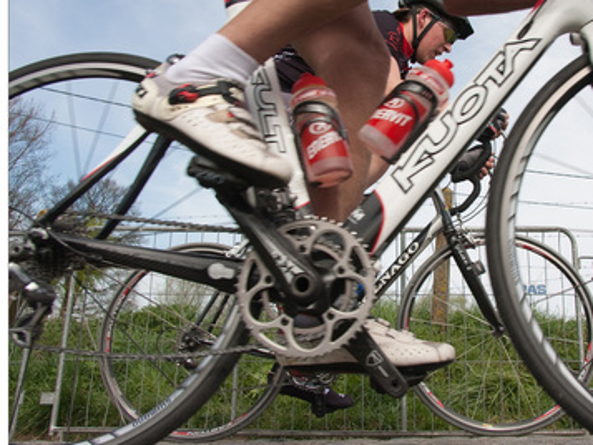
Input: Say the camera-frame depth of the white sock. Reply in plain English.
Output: The white sock lies at roughly 4ft from the camera.
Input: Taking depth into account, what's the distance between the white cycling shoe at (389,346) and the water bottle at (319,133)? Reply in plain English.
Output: The direct distance between the white cycling shoe at (389,346) and the water bottle at (319,133) works out to 1ft.
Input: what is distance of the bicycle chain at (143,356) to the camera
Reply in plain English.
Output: Relative to the camera, the bicycle chain at (143,356) sits at a depth of 4ft.
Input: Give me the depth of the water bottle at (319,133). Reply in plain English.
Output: The estimated depth of the water bottle at (319,133) from the camera is 4ft.
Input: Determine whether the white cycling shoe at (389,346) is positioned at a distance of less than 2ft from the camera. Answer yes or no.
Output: No
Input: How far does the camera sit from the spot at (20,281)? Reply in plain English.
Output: The spot at (20,281) sits 4ft from the camera.
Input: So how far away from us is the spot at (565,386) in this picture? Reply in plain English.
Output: The spot at (565,386) appears at a camera distance of 4ft.
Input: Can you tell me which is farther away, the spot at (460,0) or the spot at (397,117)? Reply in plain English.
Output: Looking at the spot at (460,0) and the spot at (397,117), the one further back is the spot at (460,0).
